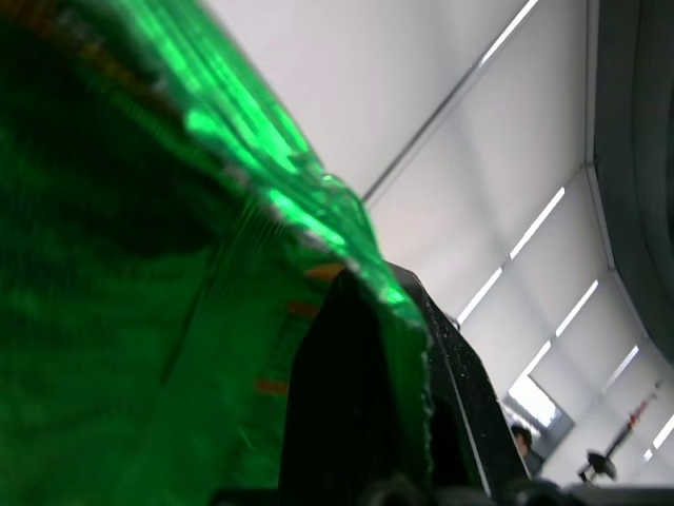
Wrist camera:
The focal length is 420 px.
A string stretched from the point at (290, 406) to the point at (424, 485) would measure 2.2 centimetres.
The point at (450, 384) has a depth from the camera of 6.4 centimetres.
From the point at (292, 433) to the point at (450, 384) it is 2.5 centimetres.
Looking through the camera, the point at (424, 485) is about 5.8 centimetres away.
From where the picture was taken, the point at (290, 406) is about 6.3 centimetres away.
